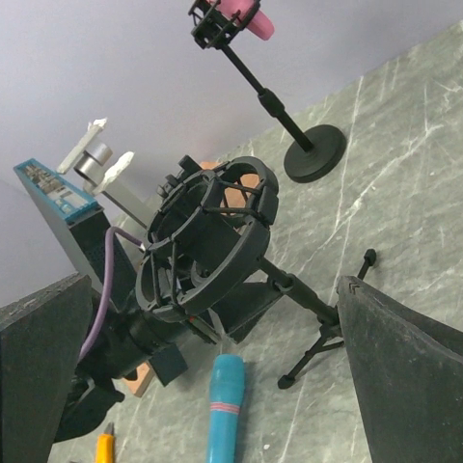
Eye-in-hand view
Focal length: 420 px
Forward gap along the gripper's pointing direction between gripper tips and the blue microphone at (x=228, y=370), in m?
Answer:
approximately 0.122 m
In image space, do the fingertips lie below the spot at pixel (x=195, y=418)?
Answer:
no
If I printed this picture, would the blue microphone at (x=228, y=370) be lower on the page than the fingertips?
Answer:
yes
